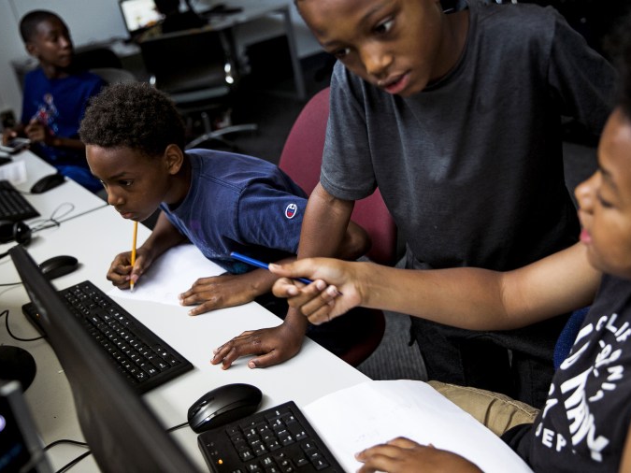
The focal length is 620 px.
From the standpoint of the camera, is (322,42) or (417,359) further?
(417,359)

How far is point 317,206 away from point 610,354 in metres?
0.64

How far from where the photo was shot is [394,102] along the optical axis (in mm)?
1110

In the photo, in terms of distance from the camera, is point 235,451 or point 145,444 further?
point 235,451

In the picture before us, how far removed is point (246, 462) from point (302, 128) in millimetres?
1048

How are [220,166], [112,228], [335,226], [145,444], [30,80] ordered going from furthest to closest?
1. [30,80]
2. [112,228]
3. [220,166]
4. [335,226]
5. [145,444]

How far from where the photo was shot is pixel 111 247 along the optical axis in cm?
169

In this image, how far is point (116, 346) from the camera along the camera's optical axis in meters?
1.19

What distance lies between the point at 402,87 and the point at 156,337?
0.66m

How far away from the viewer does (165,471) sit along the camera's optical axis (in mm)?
431

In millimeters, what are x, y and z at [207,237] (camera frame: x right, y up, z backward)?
(-254, -3, -1464)

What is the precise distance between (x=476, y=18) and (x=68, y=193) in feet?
5.27

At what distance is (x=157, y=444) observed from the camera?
0.45 meters

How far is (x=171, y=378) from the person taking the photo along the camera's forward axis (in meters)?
1.10

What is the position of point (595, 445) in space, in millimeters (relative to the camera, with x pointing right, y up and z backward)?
(335, -250, -742)

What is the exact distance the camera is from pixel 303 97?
5.30 meters

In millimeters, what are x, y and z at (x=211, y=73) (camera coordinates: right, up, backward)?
(-697, 1096, -4166)

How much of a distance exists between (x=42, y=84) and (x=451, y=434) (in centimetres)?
282

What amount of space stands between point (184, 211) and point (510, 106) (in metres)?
0.79

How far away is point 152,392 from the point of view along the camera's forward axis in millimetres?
1085

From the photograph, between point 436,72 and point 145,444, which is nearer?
point 145,444

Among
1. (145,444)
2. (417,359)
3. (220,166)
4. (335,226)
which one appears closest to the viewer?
(145,444)

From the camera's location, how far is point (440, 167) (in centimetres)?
111
